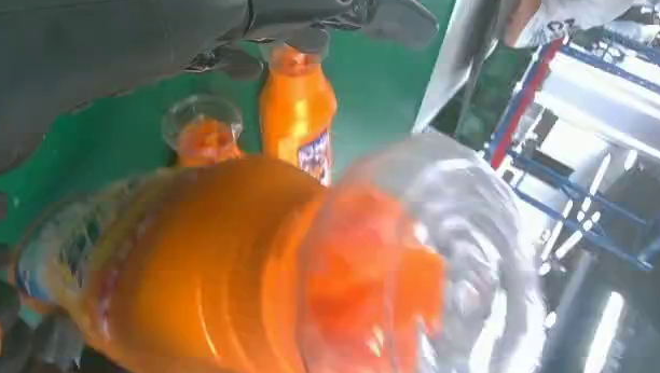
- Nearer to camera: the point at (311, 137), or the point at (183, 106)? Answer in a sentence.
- In this photo, of the point at (311, 137) and the point at (183, 106), the one closer to the camera is the point at (183, 106).
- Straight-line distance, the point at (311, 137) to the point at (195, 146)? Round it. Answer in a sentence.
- The 3D distance between the point at (311, 137) and the point at (195, 146) comes to 0.15m.
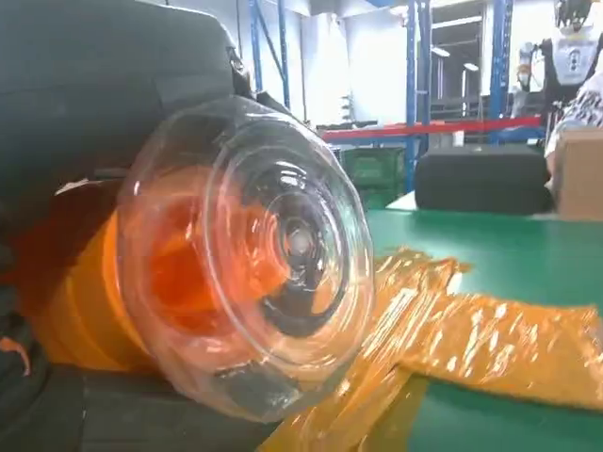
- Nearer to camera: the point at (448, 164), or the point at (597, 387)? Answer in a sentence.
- In this photo, of the point at (448, 164) and the point at (597, 387), the one closer to the camera is the point at (597, 387).
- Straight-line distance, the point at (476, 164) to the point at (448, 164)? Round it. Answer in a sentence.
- The 3D distance between the point at (476, 164) and the point at (448, 164) comes to 0.05m.
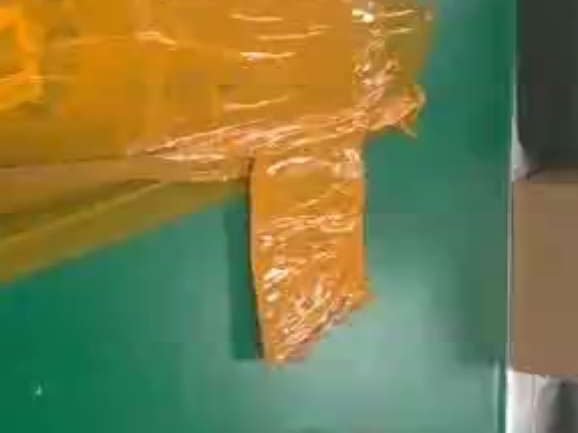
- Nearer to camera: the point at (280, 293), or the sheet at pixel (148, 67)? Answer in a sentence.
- In this photo, of the point at (280, 293) and the sheet at pixel (148, 67), the one closer to the camera is the sheet at pixel (148, 67).
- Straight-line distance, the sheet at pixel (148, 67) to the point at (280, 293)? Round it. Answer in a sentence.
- The 3D distance between the sheet at pixel (148, 67) and the point at (280, 293) comes to 0.17m.
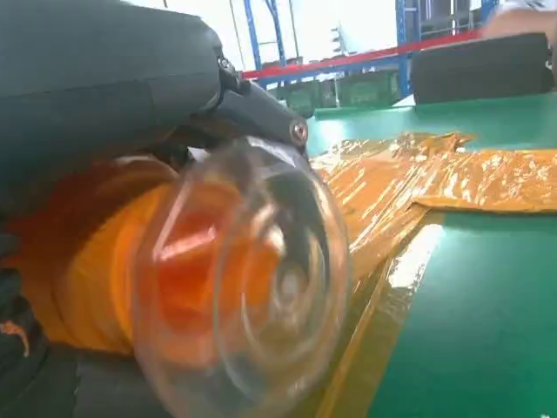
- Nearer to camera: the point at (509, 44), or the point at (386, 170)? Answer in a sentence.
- In this photo, of the point at (509, 44) and the point at (386, 170), the one closer to the camera is the point at (386, 170).
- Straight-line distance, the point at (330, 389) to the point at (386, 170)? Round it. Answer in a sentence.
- The 3D distance between the point at (330, 389) and the point at (386, 170) comes to 0.26m.
